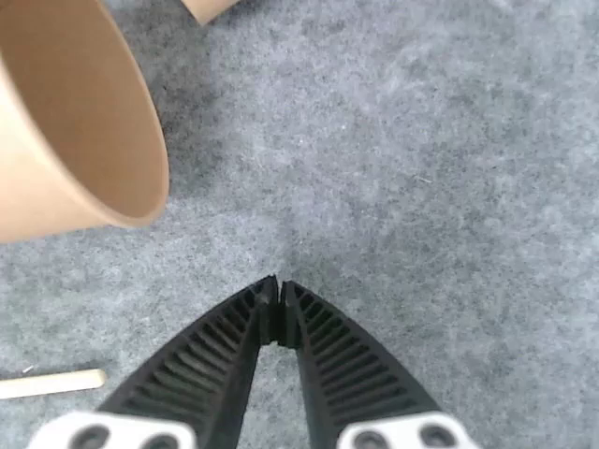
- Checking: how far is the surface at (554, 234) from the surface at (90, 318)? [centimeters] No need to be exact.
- 15 cm.
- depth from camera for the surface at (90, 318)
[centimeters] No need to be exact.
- 14 cm.
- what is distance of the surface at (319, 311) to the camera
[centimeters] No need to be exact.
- 12 cm.
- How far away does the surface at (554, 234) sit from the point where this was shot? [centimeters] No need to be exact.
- 14 cm.
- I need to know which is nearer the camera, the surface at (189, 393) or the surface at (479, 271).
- The surface at (189, 393).
